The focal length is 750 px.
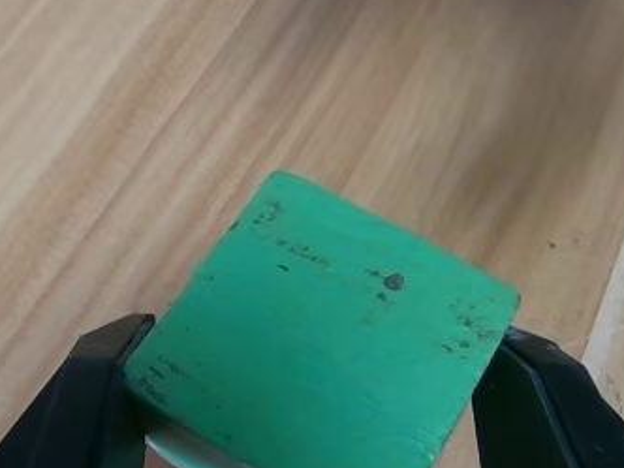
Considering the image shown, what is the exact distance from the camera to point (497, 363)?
0.356 ft

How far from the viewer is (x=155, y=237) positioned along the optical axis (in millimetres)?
215

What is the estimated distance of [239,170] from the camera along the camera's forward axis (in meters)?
0.229

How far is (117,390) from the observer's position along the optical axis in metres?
0.093

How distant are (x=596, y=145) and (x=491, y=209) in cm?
4.5

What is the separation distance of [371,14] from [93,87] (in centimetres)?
9.8

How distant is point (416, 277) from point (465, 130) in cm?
15.0

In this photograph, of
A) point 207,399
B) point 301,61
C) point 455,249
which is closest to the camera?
point 207,399

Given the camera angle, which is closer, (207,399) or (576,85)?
(207,399)

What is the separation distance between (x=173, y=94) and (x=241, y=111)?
0.074ft

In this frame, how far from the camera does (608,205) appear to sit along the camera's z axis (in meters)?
0.235

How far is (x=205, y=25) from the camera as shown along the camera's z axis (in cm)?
25.6

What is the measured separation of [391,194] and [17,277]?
113 mm

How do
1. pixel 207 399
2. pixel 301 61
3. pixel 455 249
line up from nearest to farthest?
pixel 207 399
pixel 455 249
pixel 301 61

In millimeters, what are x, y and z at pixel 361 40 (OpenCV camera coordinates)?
(16, -65, 260)

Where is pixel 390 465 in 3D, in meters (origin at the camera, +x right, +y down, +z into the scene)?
(0.010, 0.029, 0.090)

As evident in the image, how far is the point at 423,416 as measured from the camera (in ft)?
0.306

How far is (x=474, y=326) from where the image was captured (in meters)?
0.101

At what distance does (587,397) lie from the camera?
0.095 m

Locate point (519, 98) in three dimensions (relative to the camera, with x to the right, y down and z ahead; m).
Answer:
(0.068, -0.044, 0.253)

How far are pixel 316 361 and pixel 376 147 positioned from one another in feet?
0.492

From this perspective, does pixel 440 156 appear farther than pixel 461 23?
No

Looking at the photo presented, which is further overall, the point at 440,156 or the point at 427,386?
the point at 440,156
